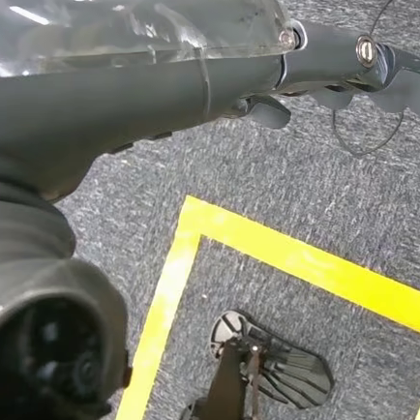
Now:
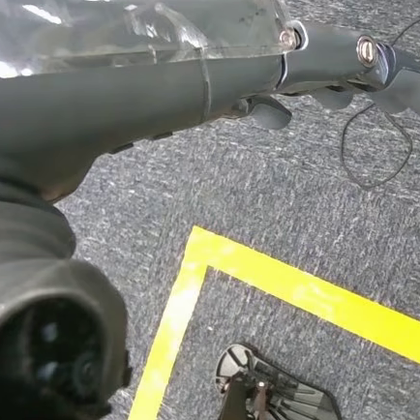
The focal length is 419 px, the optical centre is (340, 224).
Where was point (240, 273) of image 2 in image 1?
[233, 241]
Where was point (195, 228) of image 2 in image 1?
[188, 198]
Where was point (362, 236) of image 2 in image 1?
[353, 204]
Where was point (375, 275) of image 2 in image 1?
[366, 242]
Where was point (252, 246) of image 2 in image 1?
[244, 214]
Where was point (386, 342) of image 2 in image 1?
[377, 307]
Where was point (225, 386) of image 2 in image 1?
[219, 351]
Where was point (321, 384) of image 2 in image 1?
[314, 349]
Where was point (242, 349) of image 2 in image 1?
[236, 316]
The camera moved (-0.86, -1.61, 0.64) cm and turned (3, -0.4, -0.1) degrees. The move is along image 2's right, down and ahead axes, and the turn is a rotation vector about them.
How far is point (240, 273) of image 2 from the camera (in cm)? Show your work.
Same point in image 1: (233, 241)
Lens distortion: small
Corrected for the turn = (233, 241) rotated by (-3, 0.4, 0.1) degrees = (236, 263)
Disparity in y = 263 - 273 = -10 px
Pixels from centre = 263 - 224 = 39 px
Depth = (focal length * move down - pixels from centre * move ahead) / disparity = (419 * (-1.61) - 39 * 0.64) / (-10) = (-674.59 - 24.96) / (-10) = -699.55 / (-10) = 70.0 cm
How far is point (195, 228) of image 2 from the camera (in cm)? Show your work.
Same point in image 1: (188, 198)
Lens distortion: small
Corrected for the turn = (188, 198) rotated by (-3, 0.4, 0.1) degrees = (192, 220)
Disparity in y = 220 - 228 = -8 px, too small to triangulate
Estimated depth ~ 73.0 cm
